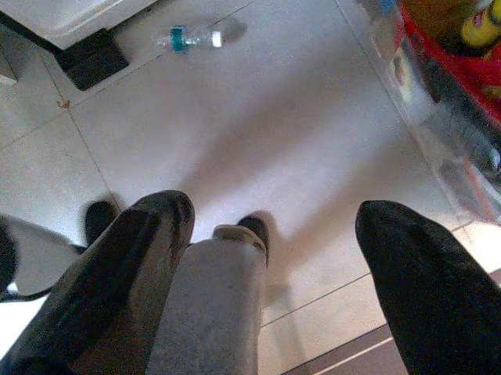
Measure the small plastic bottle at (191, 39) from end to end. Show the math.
Physical span ~ 13.5 cm
Endpoints: (155, 39), (221, 39)
Span in pixels = 221 - 155 = 66 px
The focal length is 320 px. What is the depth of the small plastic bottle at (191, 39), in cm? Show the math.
Distance = focal length * physical span / span in pixels = 320 * 13.5 / 66 = 65.5 cm
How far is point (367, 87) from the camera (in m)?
0.607
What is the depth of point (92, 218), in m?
0.639
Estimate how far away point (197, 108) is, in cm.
63.8
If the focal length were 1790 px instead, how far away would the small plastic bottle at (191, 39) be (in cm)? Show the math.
Distance = focal length * physical span / span in pixels = 1790 * 13.5 / 66 = 366.1 cm
